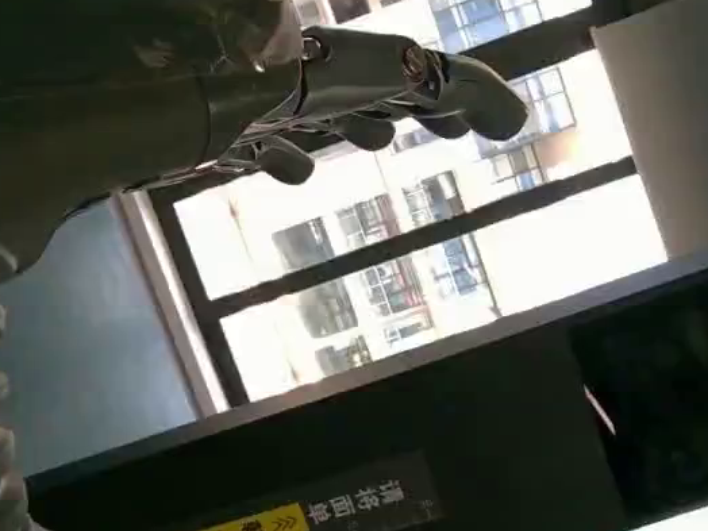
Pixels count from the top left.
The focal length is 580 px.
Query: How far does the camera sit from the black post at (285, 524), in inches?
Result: Approximately 14.6 inches.
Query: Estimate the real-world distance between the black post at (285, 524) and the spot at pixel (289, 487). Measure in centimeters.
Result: Approximately 2.7 centimeters.
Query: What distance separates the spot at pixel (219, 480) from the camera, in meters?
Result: Approximately 0.369 meters.
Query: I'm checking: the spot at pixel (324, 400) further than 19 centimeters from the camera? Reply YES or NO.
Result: YES.
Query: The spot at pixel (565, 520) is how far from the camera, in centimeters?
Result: Approximately 35.4 centimeters.
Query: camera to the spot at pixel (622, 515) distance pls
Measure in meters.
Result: Approximately 0.351 meters.
